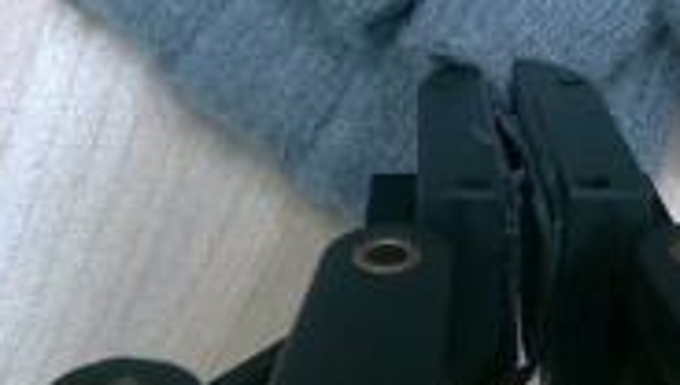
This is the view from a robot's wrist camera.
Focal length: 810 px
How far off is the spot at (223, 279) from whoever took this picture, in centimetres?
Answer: 11.8 cm
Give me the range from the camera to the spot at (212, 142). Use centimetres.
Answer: 12.0 cm
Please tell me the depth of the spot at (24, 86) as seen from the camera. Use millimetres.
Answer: 123 mm
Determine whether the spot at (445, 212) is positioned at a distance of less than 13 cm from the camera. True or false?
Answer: true
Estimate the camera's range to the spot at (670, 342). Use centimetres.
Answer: 6.5 cm
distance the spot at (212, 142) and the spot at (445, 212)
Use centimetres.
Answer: 5.0 cm
